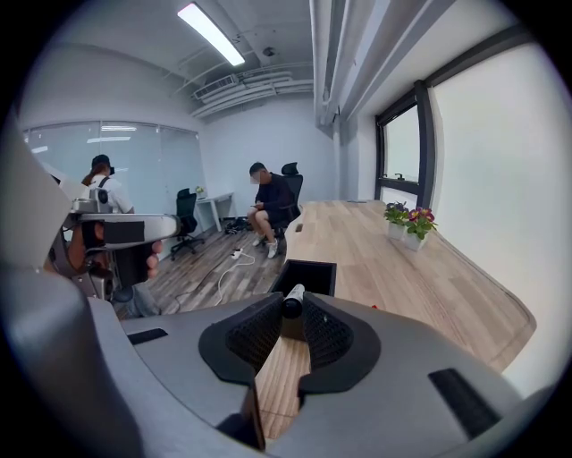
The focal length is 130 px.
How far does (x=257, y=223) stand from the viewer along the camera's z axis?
5.339 feet

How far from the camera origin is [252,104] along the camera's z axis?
7.245 ft

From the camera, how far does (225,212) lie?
324.6 cm

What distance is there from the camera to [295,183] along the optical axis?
179.0 centimetres

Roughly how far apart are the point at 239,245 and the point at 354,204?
1.79 meters

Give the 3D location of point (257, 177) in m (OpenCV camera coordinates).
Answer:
(-0.410, -0.590, 1.500)

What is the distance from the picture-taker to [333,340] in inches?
2.57

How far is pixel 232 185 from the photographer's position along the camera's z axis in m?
2.93

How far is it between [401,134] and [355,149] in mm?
711

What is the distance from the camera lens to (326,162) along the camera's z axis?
2.50 metres

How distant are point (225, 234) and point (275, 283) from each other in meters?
2.75

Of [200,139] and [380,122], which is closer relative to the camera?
[380,122]

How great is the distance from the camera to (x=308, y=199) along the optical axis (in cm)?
282.2

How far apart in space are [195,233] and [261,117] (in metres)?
2.83

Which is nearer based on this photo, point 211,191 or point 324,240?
point 324,240

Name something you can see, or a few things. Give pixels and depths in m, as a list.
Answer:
- black pen holder (317, 280): 0.225 m

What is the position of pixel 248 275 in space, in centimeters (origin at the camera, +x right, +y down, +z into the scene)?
(-50.2, 53.9, 142.3)

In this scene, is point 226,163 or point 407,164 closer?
point 407,164
